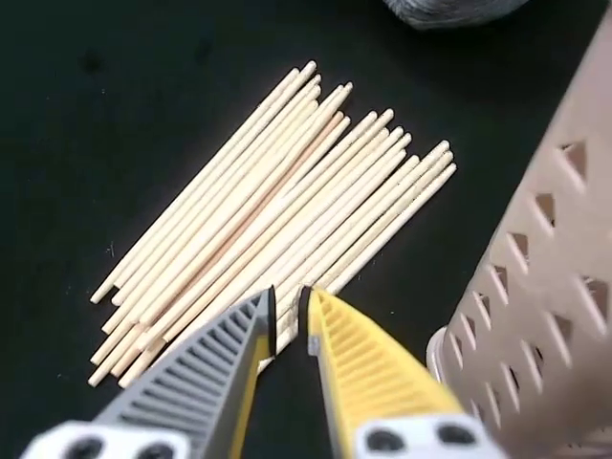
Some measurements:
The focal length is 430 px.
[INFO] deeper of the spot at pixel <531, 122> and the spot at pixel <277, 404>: spot at pixel <531, 122>
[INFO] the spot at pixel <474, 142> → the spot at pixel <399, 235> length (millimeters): 89
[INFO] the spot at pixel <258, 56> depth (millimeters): 315
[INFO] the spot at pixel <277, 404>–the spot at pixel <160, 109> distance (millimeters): 200
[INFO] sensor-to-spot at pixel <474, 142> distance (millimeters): 278
